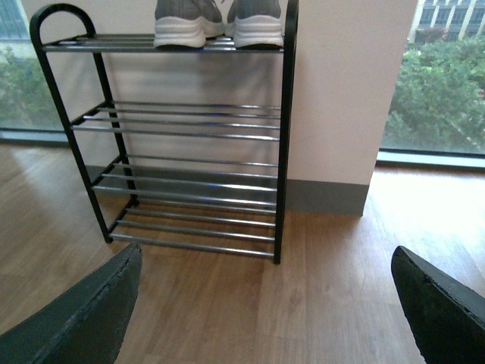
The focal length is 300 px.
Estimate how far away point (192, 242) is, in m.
0.862
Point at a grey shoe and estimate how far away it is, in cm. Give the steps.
Location: (184, 22)
Opposite edges: (155, 23), (223, 23)
Size in pixels = 223 − 155 = 68 px
True size ≈ 12.1 cm
Depth = focal length × true size / size in pixels = 300 × 12.1 / 68 = 53.4 cm
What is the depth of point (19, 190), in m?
1.131
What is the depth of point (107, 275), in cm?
8.0
